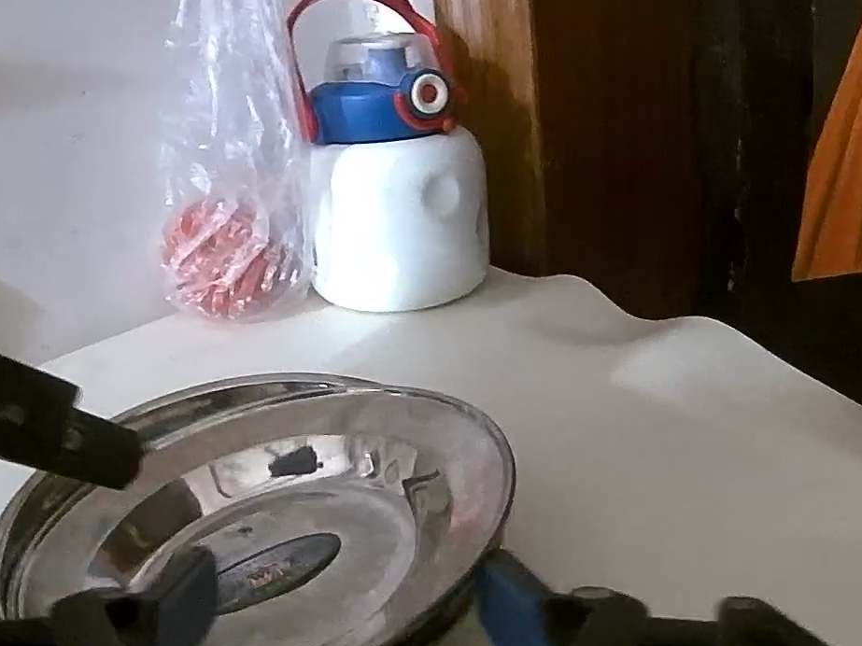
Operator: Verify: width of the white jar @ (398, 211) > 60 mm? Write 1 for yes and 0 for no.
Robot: 1
